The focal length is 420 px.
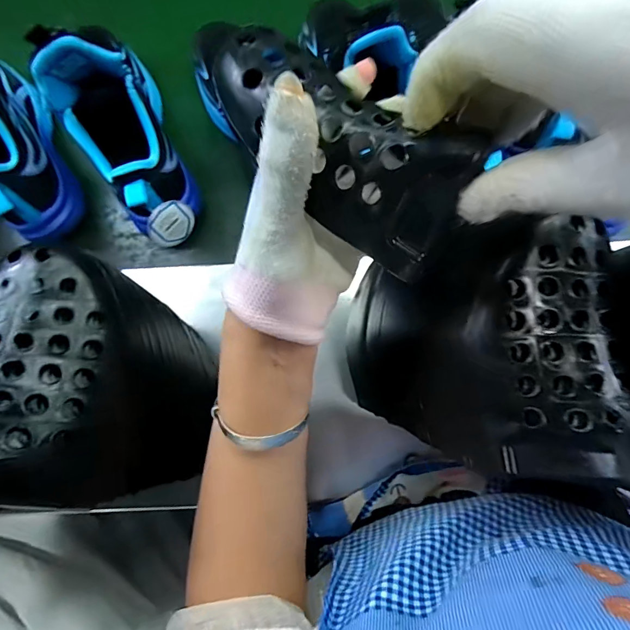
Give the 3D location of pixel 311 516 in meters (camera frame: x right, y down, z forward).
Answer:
(-0.003, 0.196, 0.410)

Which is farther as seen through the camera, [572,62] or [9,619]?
[9,619]

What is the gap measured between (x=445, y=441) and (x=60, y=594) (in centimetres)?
43.5

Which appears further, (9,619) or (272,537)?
(9,619)

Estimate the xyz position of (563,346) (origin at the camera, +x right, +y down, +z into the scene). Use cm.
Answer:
(12.4, 1.6, 21.0)

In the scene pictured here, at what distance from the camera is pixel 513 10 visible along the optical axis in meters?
0.12

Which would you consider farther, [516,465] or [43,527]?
[43,527]

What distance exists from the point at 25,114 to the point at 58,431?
1.294ft

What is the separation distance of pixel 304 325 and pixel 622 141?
0.15m

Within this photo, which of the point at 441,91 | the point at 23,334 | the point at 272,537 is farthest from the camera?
the point at 272,537

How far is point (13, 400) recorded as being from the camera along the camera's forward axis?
20.5cm

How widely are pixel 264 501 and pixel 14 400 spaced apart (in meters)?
0.15

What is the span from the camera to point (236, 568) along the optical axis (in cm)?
24.6

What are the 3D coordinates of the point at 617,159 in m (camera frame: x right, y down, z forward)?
(0.089, -0.046, 0.124)

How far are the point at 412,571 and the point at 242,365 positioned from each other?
0.15 meters

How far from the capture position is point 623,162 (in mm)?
124

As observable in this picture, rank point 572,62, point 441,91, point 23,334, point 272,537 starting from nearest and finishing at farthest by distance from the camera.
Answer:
point 572,62, point 441,91, point 23,334, point 272,537

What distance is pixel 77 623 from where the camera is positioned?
43.1 centimetres

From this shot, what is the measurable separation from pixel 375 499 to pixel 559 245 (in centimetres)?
26.7

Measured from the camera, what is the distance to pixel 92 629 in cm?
43.3

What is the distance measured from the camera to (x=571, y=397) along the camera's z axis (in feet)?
0.67

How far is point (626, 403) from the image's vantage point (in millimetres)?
200

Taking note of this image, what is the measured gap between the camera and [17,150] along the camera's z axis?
1.283ft
